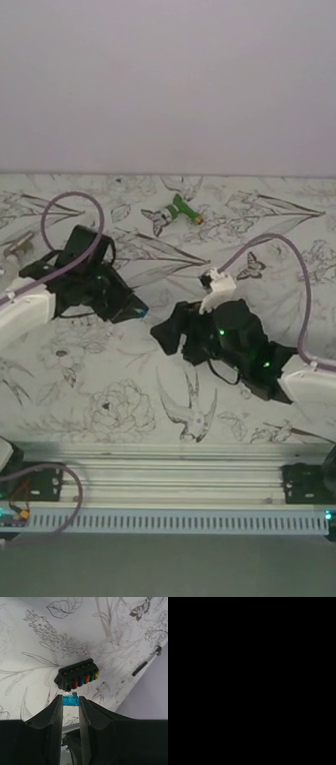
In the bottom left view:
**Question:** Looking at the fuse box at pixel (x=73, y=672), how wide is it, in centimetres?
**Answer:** 5.0 centimetres

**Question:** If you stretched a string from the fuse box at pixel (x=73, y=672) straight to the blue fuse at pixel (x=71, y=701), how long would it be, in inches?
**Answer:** 6.5 inches

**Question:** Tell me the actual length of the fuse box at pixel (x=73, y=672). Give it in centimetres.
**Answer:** 10.3 centimetres

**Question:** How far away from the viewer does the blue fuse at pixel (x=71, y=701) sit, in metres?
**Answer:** 0.131 metres

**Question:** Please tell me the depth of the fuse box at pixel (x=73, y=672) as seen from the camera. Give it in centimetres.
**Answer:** 29.0 centimetres

